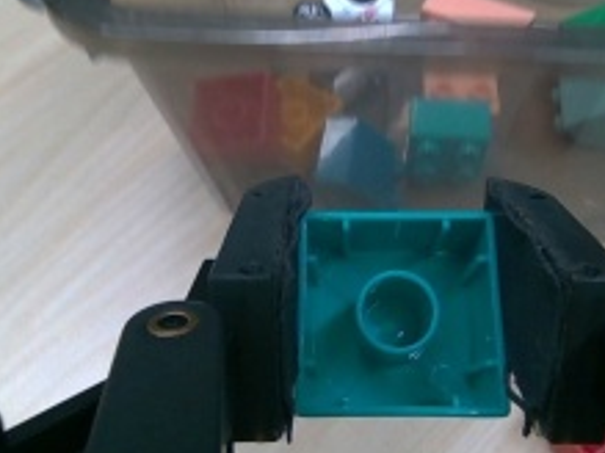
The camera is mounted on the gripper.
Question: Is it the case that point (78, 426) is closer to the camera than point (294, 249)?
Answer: yes

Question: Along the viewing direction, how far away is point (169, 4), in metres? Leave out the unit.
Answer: 0.221

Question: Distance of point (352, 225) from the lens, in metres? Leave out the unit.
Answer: 0.100

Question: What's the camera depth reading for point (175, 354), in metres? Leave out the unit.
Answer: 0.068

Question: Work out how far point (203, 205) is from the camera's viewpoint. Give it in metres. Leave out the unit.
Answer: 0.268

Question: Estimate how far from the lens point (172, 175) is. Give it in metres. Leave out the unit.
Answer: 0.277

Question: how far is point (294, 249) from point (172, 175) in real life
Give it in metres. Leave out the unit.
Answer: 0.194

